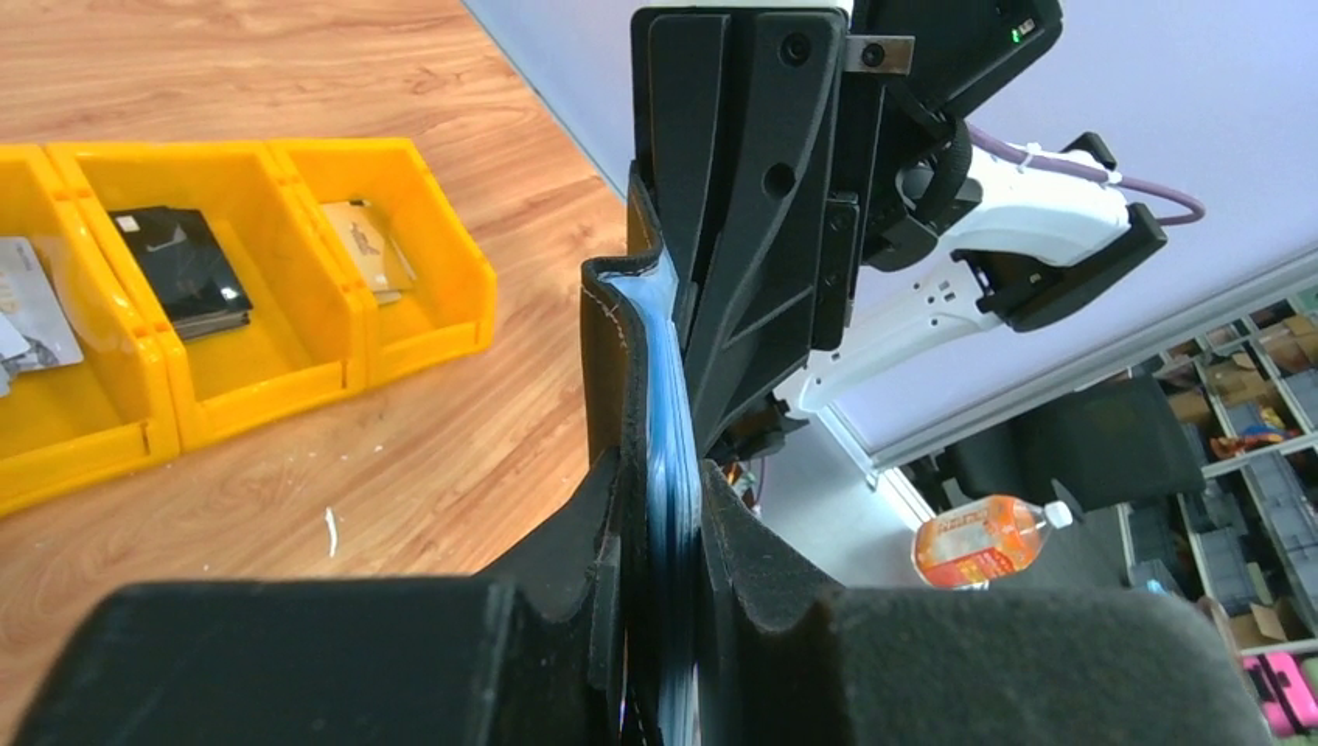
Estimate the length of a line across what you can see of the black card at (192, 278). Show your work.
True size ~ 9.1 cm
Edge pixels: (152, 209), (222, 330)
Size in the image = sqrt((222 - 152)**2 + (330 - 209)**2) = 140 px
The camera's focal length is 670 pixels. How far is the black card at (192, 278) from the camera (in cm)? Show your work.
Depth = focal length * true size / size in the image = 670 * 9.1 / 140 = 43.5 cm
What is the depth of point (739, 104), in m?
0.177
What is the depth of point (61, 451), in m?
0.337
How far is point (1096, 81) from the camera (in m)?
0.672
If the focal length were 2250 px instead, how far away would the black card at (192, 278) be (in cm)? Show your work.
Depth = focal length * true size / size in the image = 2250 * 9.1 / 140 = 146.2 cm
